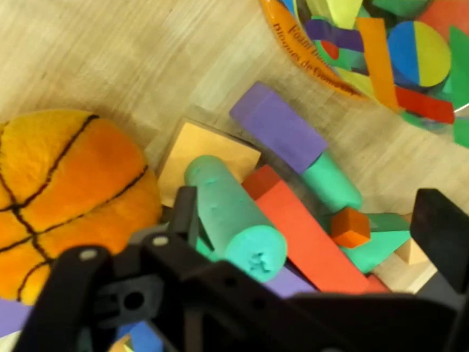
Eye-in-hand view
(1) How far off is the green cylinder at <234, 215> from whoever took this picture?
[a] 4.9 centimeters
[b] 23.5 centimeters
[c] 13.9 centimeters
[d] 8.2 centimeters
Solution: [b] 23.5 centimeters
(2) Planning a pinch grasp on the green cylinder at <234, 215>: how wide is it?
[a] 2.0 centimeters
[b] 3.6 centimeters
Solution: [b] 3.6 centimeters
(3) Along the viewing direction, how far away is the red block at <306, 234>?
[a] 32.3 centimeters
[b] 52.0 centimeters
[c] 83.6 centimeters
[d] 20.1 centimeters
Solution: [a] 32.3 centimeters
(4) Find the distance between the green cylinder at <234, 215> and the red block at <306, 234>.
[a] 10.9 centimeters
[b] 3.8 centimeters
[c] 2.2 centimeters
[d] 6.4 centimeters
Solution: [a] 10.9 centimeters
